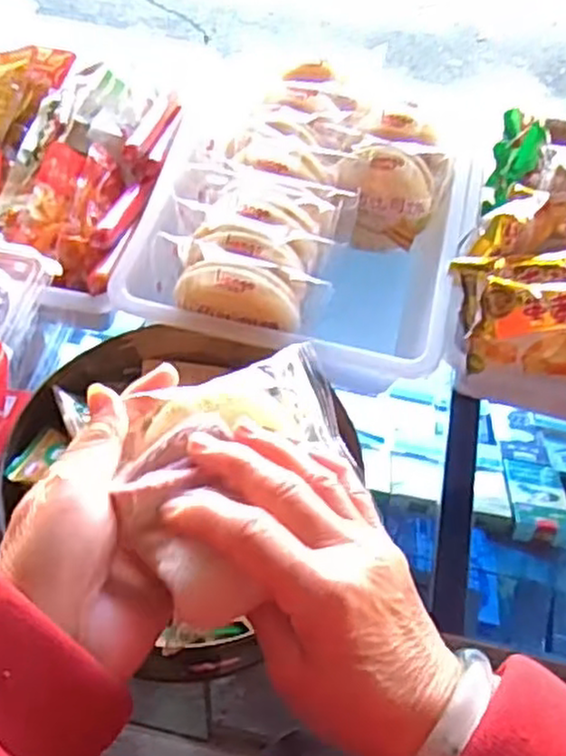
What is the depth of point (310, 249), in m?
0.541
